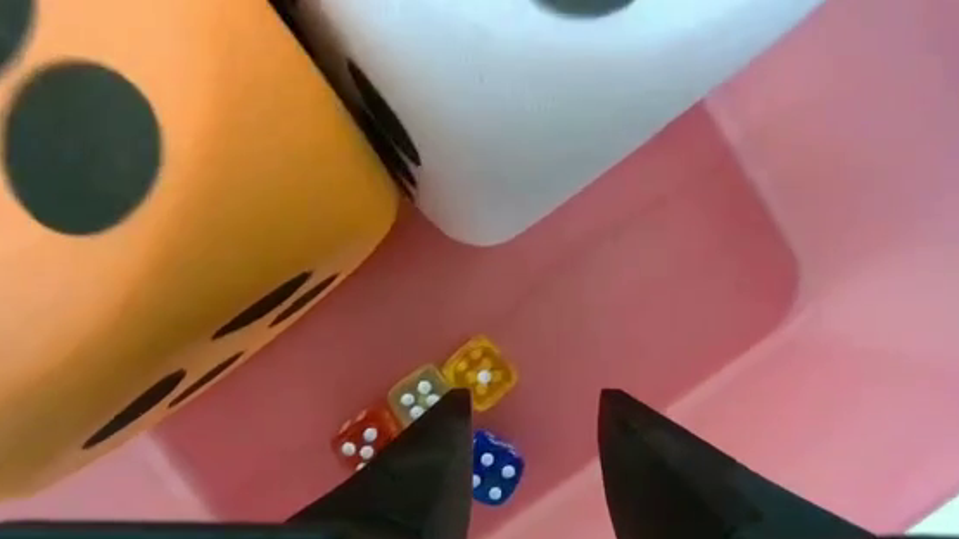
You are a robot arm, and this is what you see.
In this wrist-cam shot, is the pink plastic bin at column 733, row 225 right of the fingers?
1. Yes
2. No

1

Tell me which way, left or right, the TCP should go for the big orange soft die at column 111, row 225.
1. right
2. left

2

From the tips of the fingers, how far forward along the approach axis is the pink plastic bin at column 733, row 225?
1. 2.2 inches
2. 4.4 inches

1

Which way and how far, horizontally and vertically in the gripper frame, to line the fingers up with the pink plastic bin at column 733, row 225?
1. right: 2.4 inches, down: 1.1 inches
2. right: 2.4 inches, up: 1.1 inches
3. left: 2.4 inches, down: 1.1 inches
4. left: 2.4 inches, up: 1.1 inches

2

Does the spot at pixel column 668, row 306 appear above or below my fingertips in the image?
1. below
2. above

2

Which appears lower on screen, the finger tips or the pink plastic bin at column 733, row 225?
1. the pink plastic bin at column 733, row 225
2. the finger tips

2

